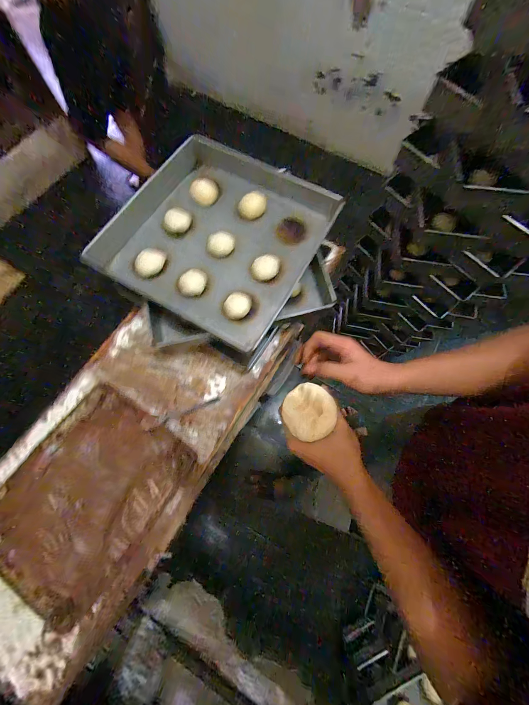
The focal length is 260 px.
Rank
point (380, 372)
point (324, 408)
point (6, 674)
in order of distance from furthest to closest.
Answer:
1. point (6, 674)
2. point (380, 372)
3. point (324, 408)

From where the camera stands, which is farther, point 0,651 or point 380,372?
point 0,651

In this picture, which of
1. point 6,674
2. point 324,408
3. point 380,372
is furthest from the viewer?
point 6,674

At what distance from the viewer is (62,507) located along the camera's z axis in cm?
52.4

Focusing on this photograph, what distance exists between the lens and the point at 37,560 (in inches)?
19.00

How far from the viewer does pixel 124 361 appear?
66.1 cm

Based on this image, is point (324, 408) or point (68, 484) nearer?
point (324, 408)

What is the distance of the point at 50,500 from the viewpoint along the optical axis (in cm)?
52.2

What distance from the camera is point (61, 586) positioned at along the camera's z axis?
0.475 meters

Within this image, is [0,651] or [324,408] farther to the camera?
[0,651]

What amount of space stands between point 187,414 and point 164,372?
0.415 ft

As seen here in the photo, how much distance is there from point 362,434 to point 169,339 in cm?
42.2

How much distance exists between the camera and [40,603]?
1.504 ft

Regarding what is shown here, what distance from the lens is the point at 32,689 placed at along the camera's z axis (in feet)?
1.521

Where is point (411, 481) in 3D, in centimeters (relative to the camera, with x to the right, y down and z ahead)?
(19.1, 16.7, 33.8)

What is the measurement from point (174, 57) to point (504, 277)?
33.73 inches

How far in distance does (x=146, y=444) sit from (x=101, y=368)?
22.6 centimetres

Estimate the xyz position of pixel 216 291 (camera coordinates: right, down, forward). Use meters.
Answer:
(-0.105, -0.135, 0.575)

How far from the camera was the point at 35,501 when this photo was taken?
0.515 m

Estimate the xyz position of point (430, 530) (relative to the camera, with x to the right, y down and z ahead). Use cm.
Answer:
(19.2, 20.6, 30.1)

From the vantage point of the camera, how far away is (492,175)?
50.0 cm

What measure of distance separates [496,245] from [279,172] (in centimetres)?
54.1

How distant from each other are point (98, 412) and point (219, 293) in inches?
14.63
